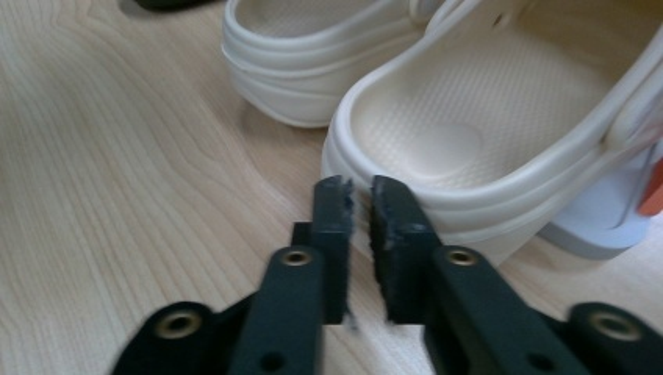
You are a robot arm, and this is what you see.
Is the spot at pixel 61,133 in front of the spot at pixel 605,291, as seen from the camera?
no
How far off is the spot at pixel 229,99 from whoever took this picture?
9.0 inches
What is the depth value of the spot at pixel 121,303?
6.0 inches
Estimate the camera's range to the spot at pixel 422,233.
2.9 inches
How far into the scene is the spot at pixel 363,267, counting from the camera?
6.3 inches
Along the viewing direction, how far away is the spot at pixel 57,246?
6.7 inches
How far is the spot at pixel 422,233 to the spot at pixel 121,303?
5.7 inches
